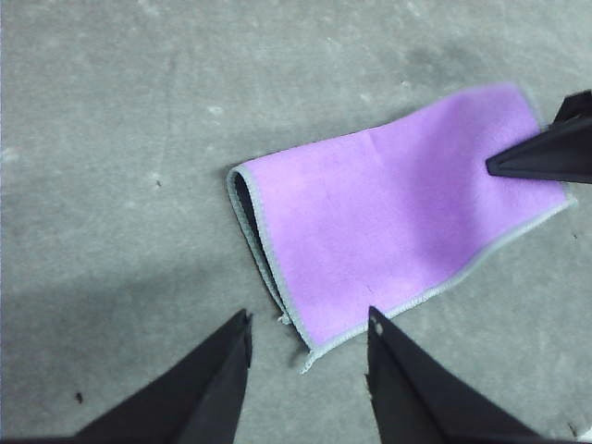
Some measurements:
The estimated depth of point (335, 131) from the camera is three hundred twenty-nine millimetres.
Depth comparison of point (230, 161) and point (119, 237): the farther is point (230, 161).
Given point (86, 117) and point (544, 191), the farther one from the lens is point (544, 191).
